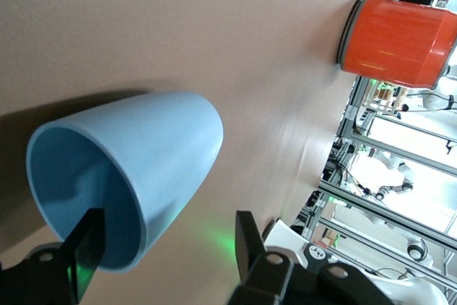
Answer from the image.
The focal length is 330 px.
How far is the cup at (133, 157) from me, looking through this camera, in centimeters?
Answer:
Looks like 14.2 centimeters.
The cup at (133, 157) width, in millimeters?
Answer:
100 millimeters
